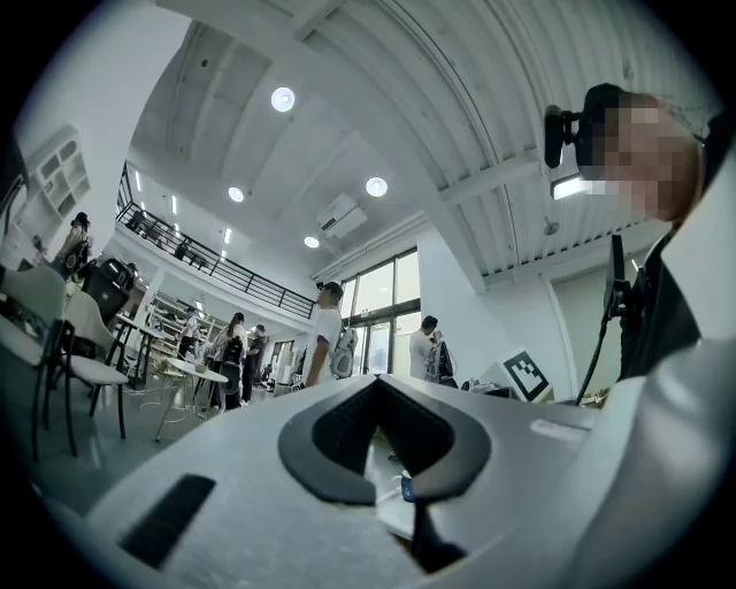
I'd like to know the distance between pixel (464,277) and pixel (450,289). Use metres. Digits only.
0.35
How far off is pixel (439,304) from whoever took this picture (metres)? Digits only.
3.28
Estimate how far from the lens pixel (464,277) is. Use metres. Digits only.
3.17
